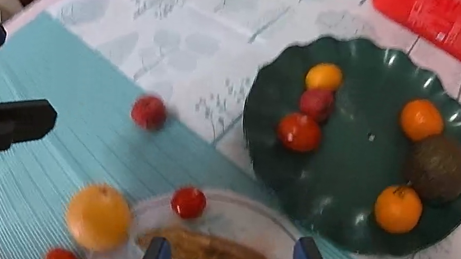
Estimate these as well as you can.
Which is wider in real life, the red apple or the dark green plate at (358, 220)?
dark green plate
Quick one: in the image, is the dark green plate at (358, 220) right of the dark avocado or left of it?
left
In the robot's view, is the small red fruit at (188, 202) wider than 15 mm?
Yes.
Taking the small red fruit at (188, 202) as the fixed target, in which direction, right or left, must the dark green plate at (358, 220) travel within the frame?
left
